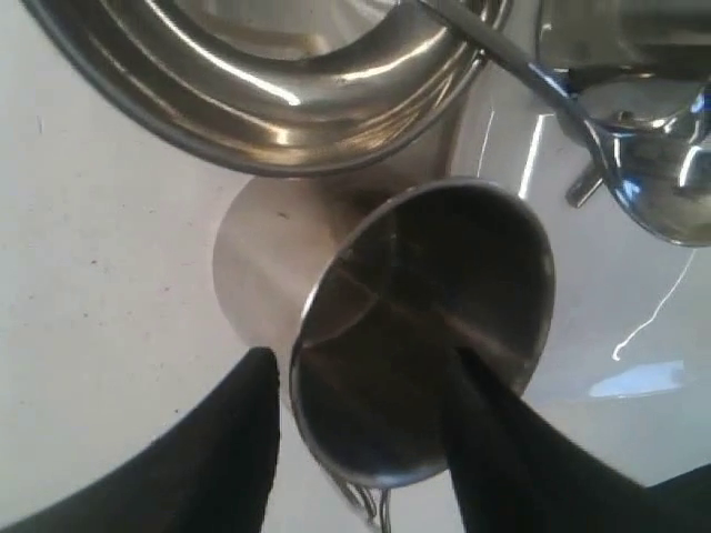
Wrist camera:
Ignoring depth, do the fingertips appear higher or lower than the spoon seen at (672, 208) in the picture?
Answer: lower
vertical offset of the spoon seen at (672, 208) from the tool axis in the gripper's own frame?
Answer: up by 2.5 centimetres
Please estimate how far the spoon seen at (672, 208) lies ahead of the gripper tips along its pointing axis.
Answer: ~5.2 centimetres
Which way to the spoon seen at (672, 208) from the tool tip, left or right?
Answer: right
